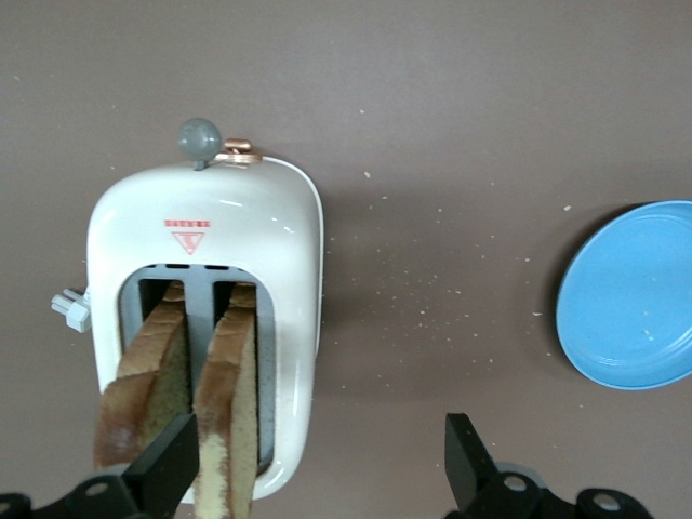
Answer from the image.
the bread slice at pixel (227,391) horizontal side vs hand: Left.
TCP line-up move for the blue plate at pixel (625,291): Right: 29cm, up: 1cm.
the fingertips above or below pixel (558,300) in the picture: Below.
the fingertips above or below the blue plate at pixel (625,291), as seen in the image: Below.
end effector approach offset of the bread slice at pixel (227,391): 3cm.
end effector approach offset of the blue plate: 26cm.
